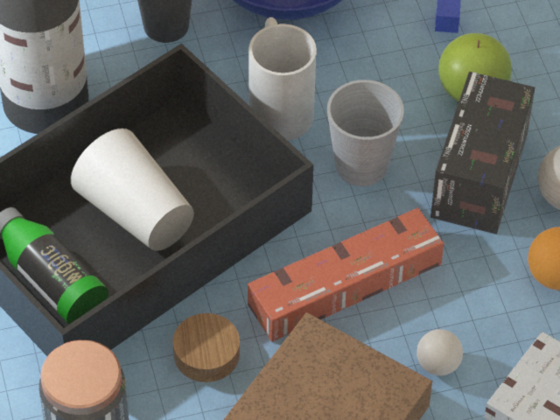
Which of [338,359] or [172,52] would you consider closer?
[338,359]

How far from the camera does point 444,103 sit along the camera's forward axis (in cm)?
217.4

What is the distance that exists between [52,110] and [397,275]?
385 mm

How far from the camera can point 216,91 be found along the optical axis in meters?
2.103

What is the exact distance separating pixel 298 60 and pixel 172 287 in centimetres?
28.6

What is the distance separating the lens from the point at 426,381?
1.923m

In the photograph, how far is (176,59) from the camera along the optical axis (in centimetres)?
212.3

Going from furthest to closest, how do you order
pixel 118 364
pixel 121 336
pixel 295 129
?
pixel 295 129, pixel 121 336, pixel 118 364

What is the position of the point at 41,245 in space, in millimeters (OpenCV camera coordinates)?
(-224, 33, 2000)

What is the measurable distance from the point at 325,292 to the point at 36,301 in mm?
269

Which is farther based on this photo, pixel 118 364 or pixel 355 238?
pixel 355 238

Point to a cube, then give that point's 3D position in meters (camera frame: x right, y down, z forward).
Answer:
(447, 16), at (0.174, -0.201, 2.212)

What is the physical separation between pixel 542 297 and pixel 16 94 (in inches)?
21.78

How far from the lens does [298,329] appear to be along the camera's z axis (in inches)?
76.96

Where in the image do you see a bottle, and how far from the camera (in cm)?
[50, 267], 198.7 cm

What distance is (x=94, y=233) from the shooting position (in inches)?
81.48

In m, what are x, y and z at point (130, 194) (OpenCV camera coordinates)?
(-0.141, -0.014, 2.014)

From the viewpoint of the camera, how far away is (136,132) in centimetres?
214.4

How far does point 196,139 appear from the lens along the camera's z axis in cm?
213.9
